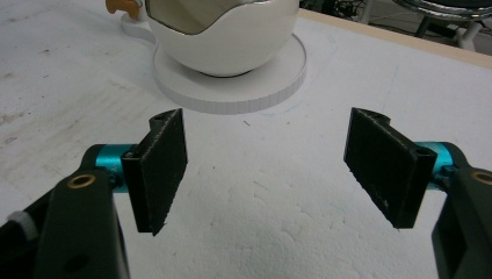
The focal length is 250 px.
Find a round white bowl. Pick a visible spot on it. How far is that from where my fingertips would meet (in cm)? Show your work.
Where the fingertips would meet: at (265, 153), depth ≈ 11.2 cm
Round white bowl: at (226, 49), depth ≈ 19.5 cm
Forward = object depth − fingertip depth = 19.5 − 11.2 = 8.3 cm
Right of the fingertips ≈ -2.3 cm
Down from the fingertips ≈ -7.6 cm
Total distance = √(forward² + right² + down²) = √(8.3² + (-2.3)² + (-7.6)²) = 11.5 cm
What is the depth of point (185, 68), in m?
0.256
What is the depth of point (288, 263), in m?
0.150
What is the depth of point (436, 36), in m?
1.592
